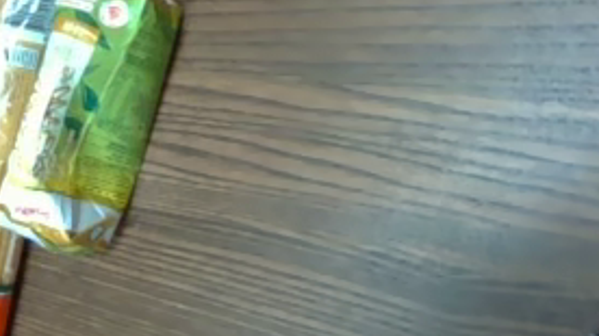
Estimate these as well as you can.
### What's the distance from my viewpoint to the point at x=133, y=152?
The distance from the camera to the point at x=133, y=152 is 35.2 centimetres.

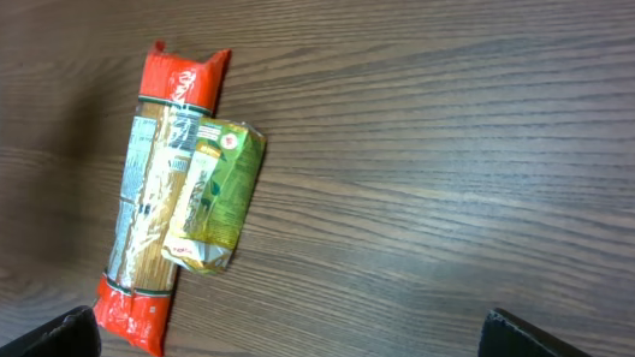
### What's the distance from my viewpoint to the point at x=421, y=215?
The distance from the camera to the point at x=421, y=215 is 30.9 centimetres.

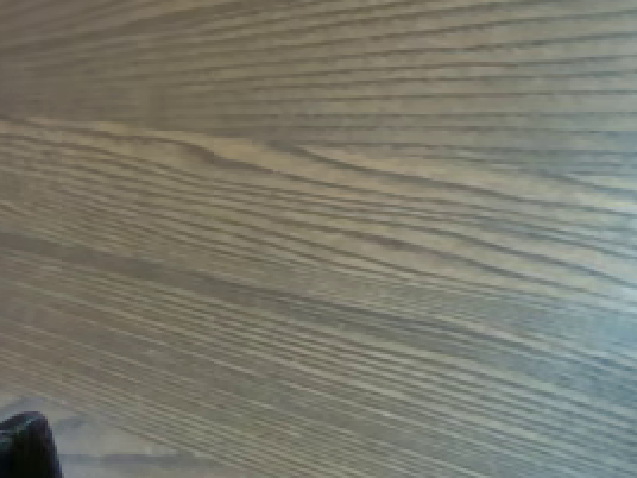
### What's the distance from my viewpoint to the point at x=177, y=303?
The distance from the camera to the point at x=177, y=303 is 42.8 centimetres.

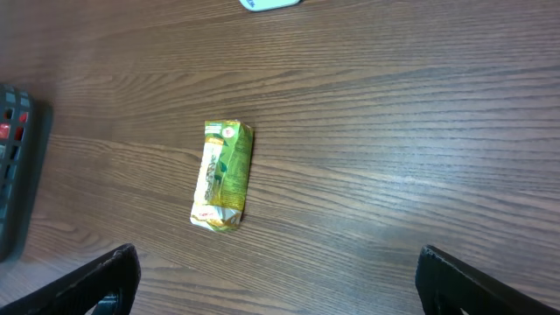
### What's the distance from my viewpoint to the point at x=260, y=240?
The distance from the camera to the point at x=260, y=240 is 35.3 centimetres.

